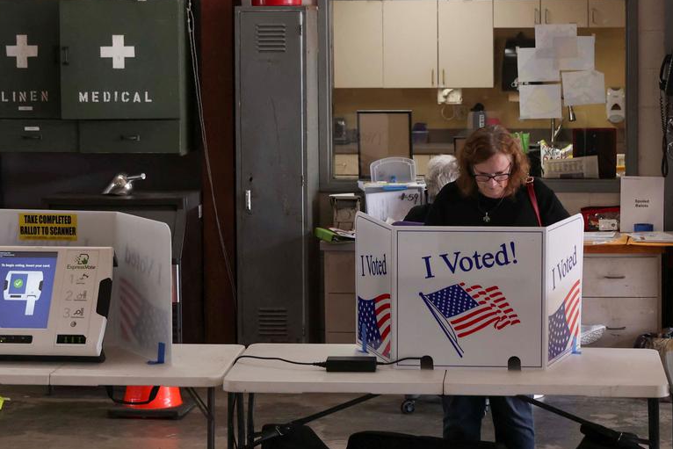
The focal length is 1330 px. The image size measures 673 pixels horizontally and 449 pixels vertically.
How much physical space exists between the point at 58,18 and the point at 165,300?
2.91 meters

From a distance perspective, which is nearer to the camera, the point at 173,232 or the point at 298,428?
the point at 298,428

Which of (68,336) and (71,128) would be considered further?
(71,128)

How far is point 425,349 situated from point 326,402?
7.73 ft

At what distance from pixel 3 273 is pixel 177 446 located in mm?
1637

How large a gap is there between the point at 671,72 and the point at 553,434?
198 centimetres

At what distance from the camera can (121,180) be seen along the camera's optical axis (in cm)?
672

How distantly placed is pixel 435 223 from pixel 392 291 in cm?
49

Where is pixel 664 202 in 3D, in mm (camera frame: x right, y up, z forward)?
(1684, 111, 6751)

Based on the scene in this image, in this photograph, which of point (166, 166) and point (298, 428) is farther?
point (166, 166)

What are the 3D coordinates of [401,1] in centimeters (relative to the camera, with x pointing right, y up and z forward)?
(34, 117, 695)

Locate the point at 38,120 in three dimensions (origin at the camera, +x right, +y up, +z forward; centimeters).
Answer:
(-149, 52, 679)

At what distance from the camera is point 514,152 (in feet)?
14.5

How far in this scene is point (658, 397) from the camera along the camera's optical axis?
4.00m

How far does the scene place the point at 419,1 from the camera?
694 cm

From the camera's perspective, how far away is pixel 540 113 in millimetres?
6878

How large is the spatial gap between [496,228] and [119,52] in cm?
314

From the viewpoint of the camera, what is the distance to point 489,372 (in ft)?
13.5

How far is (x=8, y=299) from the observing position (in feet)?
14.4

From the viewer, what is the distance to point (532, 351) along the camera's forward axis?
13.5ft

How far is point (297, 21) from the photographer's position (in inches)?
256
